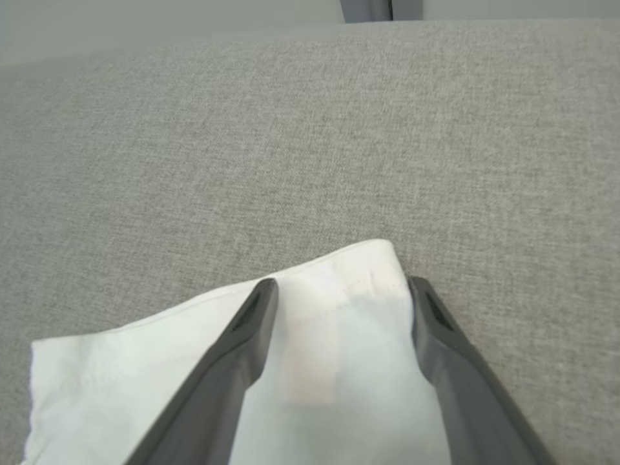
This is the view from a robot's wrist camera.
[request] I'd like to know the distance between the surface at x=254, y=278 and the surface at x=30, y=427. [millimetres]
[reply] approximately 108 mm
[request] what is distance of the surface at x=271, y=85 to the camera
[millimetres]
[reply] approximately 179 mm
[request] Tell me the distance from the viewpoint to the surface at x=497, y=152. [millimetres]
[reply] approximately 129 mm
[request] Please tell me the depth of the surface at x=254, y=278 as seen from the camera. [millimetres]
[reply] approximately 130 mm
